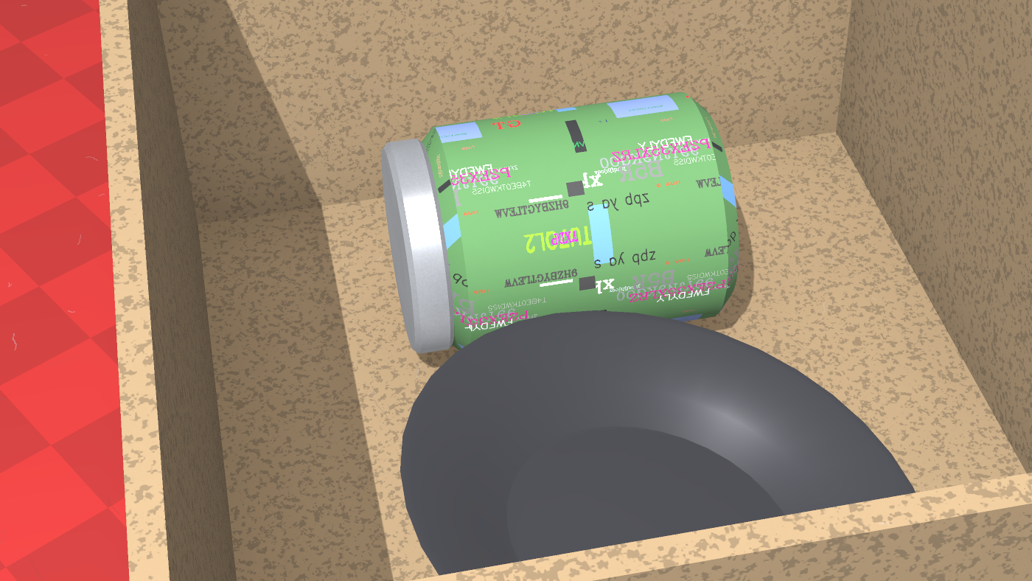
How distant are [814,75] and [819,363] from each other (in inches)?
5.88

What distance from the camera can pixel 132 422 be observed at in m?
0.375

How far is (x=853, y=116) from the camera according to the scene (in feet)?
2.540

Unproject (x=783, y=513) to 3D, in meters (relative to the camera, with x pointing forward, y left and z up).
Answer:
(0.615, -0.092, -0.077)

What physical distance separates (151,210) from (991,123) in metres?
0.314

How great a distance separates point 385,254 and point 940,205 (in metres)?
0.226

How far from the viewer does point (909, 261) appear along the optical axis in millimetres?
733

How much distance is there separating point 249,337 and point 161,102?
0.446ft

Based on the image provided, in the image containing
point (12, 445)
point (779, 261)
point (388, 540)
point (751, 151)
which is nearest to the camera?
point (388, 540)

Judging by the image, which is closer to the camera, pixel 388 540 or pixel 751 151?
pixel 388 540

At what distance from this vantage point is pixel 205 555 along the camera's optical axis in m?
0.465

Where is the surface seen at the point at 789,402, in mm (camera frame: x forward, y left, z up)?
(638, -98, -40)

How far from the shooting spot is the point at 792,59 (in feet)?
2.521

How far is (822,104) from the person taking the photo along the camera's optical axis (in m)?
0.788

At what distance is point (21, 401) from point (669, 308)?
25.2 centimetres

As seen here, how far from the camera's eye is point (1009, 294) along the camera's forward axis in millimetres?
638

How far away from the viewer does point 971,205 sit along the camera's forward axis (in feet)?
2.166

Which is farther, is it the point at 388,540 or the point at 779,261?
the point at 779,261

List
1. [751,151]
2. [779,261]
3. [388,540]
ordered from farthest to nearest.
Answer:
[751,151]
[779,261]
[388,540]

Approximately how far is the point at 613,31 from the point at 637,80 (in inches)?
1.14

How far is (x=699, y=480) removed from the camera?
24.34 inches

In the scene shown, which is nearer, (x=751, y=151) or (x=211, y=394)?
(x=211, y=394)

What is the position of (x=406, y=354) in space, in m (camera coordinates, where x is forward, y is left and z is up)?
(0.701, 0.043, -0.025)
